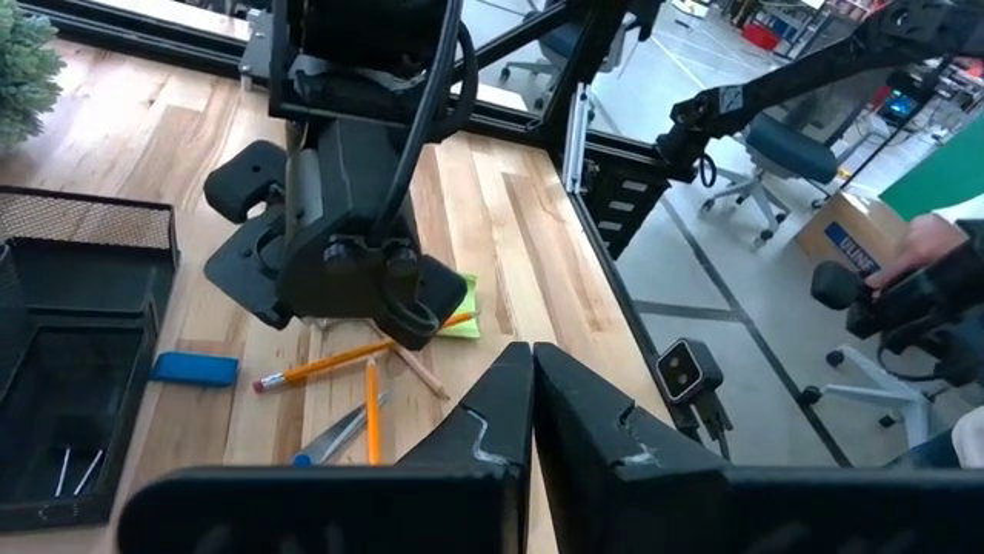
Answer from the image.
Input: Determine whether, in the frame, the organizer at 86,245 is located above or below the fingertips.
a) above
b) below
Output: a
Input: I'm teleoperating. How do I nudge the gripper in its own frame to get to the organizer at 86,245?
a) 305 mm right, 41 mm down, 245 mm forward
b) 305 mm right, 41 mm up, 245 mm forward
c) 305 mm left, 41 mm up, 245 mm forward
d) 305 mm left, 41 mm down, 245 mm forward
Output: d
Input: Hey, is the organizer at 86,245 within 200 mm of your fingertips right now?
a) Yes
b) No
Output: b
